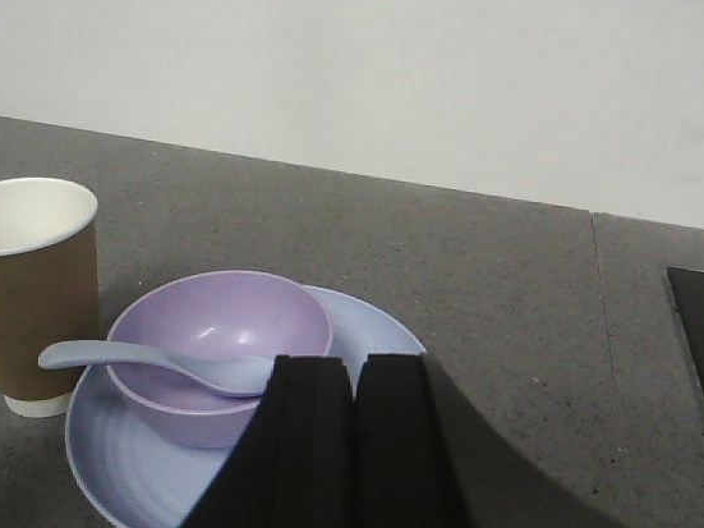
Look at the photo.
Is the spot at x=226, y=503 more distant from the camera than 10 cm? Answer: no
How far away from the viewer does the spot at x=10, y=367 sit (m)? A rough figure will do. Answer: 0.37 m
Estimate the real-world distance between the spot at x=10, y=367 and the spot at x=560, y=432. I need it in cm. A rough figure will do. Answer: 33 cm
